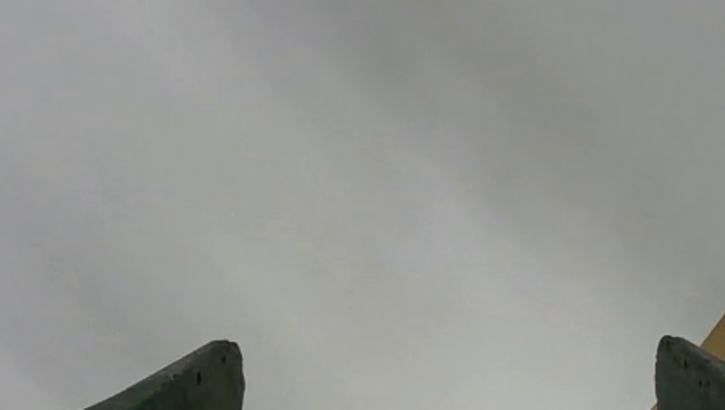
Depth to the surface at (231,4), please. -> 23.3 centimeters
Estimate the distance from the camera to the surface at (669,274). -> 21.1 centimeters
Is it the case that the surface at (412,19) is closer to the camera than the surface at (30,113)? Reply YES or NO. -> YES
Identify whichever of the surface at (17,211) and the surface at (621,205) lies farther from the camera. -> the surface at (17,211)
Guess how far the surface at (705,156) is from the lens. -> 19.7 centimeters
